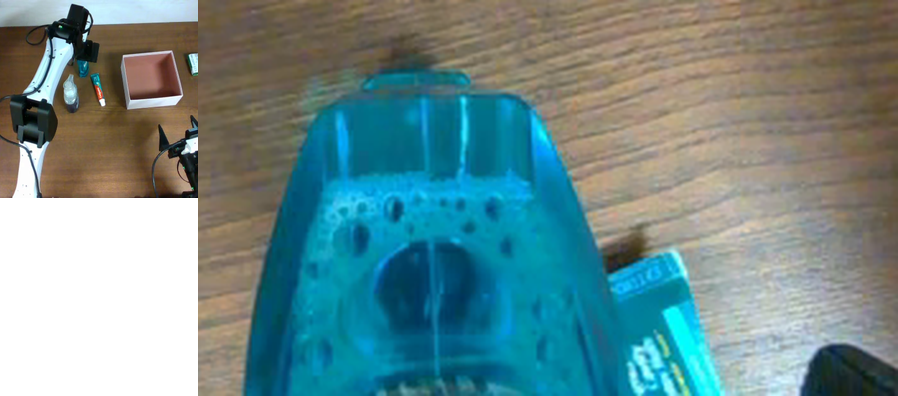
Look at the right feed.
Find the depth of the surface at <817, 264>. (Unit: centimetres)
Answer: About 22.8 centimeters.
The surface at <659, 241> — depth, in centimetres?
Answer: About 22.0 centimeters.
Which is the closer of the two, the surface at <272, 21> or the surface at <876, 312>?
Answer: The surface at <272, 21>.
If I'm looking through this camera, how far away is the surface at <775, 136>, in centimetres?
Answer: About 22.0 centimeters.
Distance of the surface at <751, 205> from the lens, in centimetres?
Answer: About 22.3 centimeters.
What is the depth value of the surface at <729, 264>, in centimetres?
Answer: About 22.4 centimeters.
